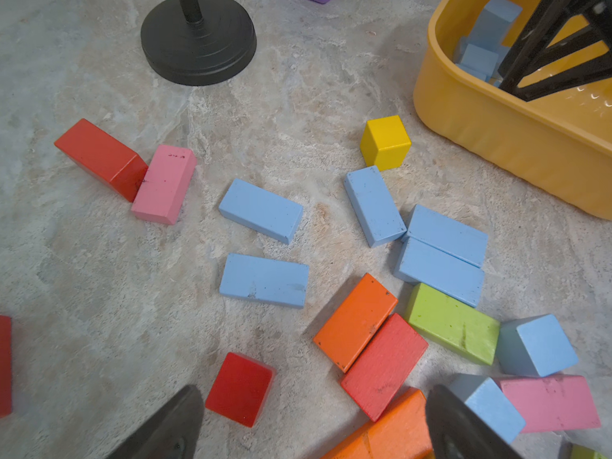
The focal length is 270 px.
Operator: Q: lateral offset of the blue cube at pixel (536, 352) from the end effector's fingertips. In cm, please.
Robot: 13.4 right
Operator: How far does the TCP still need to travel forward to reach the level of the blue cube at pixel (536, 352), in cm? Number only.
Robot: 5.6
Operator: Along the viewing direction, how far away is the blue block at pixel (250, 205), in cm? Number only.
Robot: 20.3
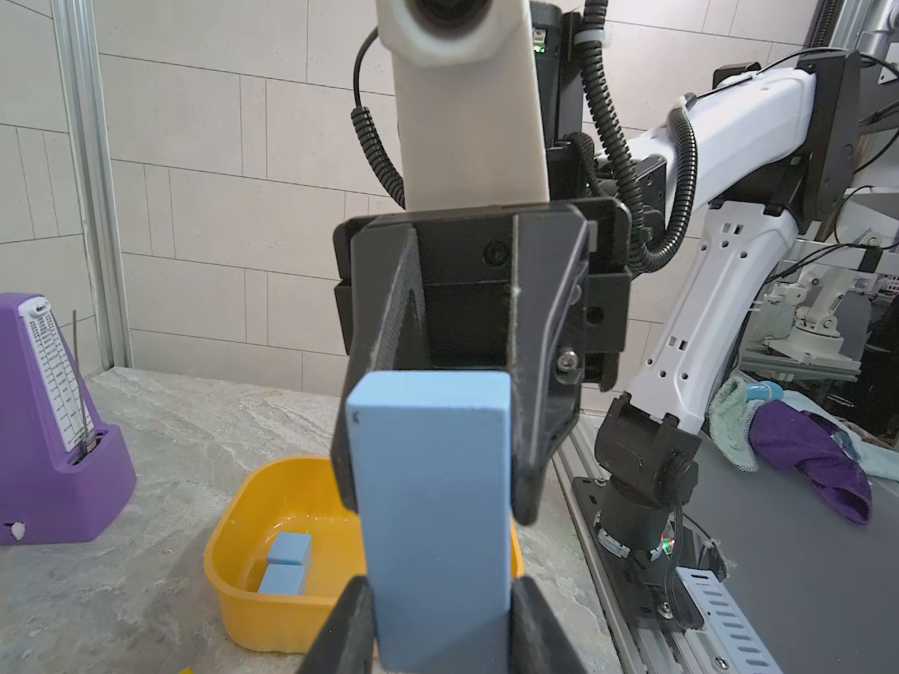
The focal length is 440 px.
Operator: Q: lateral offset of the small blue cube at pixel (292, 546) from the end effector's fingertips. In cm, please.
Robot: 12.7 left
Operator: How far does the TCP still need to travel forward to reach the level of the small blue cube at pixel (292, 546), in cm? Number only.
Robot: 18.9
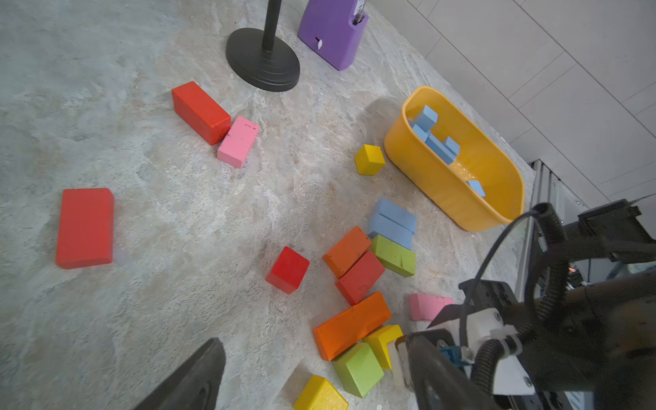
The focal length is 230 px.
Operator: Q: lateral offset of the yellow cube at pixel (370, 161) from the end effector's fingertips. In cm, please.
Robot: 6.9 right
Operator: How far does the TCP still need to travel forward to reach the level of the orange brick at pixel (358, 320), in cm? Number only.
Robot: 9.9
